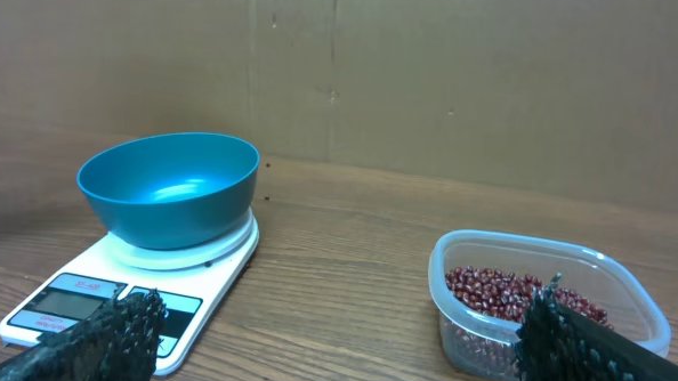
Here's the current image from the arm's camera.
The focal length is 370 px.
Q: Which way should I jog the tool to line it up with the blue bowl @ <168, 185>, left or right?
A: left
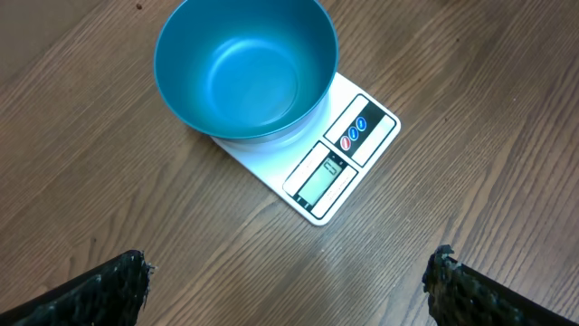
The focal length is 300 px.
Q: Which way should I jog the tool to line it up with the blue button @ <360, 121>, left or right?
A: right
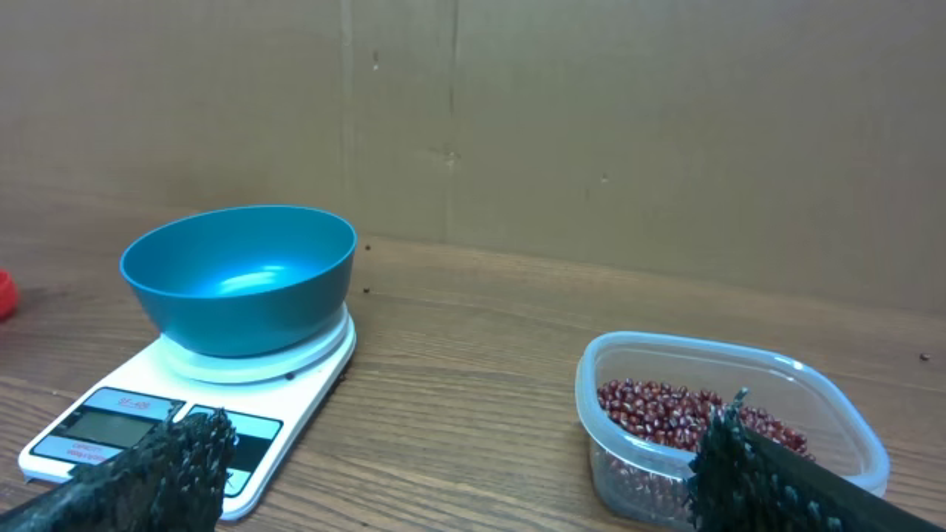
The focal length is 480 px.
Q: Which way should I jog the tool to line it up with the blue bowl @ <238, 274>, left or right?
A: left
